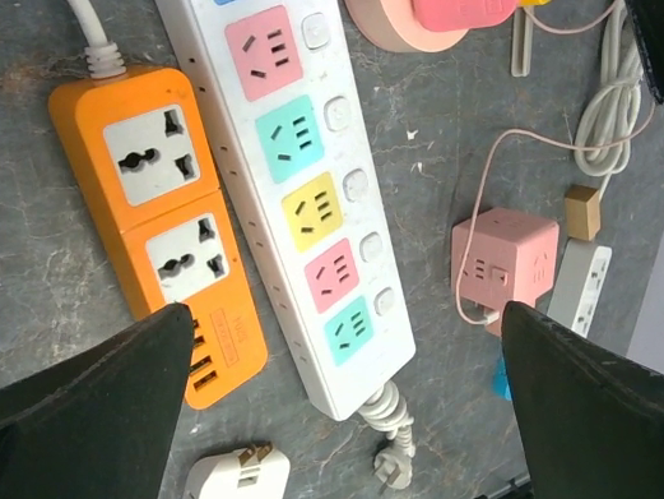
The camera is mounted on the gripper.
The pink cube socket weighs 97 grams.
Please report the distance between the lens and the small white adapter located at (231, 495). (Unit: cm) From the look of it, the small white adapter located at (231, 495) is 32.7 centimetres from the camera.
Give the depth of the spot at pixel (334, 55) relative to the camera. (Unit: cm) The spot at pixel (334, 55) sits 27.1 centimetres from the camera.
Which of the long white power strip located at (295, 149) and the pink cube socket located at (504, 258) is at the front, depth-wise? Of the long white power strip located at (295, 149) and the pink cube socket located at (504, 258), the camera is closer to the long white power strip.
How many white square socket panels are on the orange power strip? There are two white square socket panels.
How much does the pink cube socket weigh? 97 grams
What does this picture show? Several power strips and socket blocks, including an orange one, a long white one and a pink cube, lie on a grey surface with dark gripper fingers at the edges.
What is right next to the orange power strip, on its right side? A long white power strip with colourful sockets is next to it.
